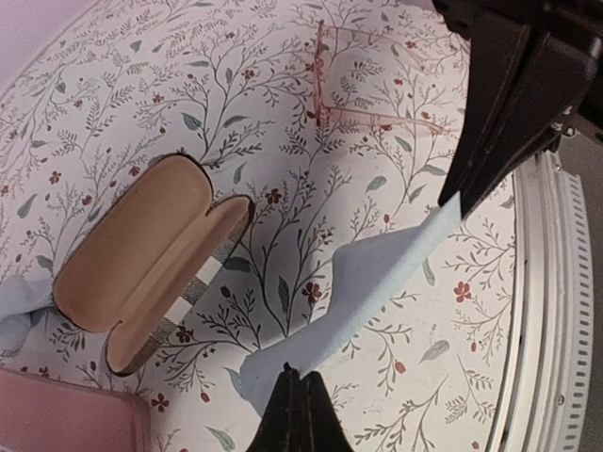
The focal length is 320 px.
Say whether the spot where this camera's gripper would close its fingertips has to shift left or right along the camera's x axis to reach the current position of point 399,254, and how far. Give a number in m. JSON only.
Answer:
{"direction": "right", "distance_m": 0.037}

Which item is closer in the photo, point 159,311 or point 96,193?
point 159,311

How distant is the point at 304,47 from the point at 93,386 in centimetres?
42.5

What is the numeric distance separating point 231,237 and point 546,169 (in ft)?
1.234

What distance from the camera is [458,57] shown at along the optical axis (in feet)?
1.275

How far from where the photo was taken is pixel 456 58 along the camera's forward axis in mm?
387

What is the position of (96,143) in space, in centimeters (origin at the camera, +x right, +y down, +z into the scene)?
(-21.5, -8.3, 28.9)

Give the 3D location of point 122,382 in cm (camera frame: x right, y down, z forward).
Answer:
(-13.6, 12.5, 20.2)

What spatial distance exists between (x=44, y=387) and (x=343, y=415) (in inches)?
8.93

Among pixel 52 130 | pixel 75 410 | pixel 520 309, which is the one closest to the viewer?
pixel 75 410

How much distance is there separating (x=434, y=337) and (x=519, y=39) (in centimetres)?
22.1

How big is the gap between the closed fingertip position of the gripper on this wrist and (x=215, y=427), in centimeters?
15.4

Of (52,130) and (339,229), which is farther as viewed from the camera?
(52,130)

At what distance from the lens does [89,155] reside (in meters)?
0.282

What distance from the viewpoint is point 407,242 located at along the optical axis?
0.385 ft

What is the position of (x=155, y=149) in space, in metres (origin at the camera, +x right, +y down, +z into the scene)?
(-0.140, -0.071, 0.288)

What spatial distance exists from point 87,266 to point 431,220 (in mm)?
224

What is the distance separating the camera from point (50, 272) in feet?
0.755

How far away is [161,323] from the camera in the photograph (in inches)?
7.02

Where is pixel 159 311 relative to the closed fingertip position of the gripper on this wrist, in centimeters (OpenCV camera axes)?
(-9.0, 0.6, 9.5)

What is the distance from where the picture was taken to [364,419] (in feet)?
0.670

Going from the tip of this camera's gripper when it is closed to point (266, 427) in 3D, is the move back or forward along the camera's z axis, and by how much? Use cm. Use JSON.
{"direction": "back", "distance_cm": 3.1}

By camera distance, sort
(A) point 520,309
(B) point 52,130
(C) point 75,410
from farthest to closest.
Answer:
(B) point 52,130
(A) point 520,309
(C) point 75,410

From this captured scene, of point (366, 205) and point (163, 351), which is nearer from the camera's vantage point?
point (163, 351)

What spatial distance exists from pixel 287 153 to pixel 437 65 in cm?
26.1

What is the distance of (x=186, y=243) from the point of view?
0.248 m

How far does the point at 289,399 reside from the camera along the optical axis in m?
0.075
